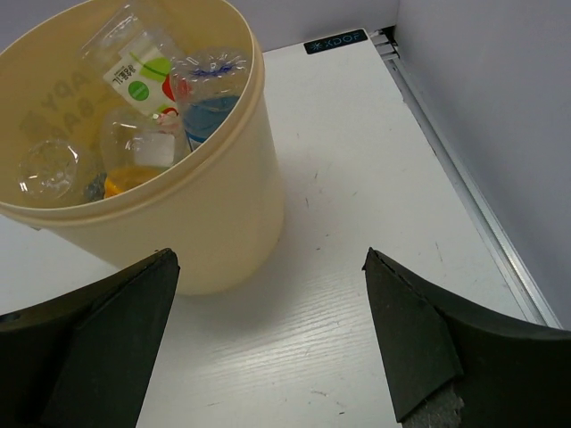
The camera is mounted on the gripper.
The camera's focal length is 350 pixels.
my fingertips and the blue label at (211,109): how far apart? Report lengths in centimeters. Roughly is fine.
around 14 cm
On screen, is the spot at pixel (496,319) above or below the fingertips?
below
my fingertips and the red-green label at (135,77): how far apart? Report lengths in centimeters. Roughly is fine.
around 23 cm
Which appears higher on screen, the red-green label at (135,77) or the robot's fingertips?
the red-green label at (135,77)
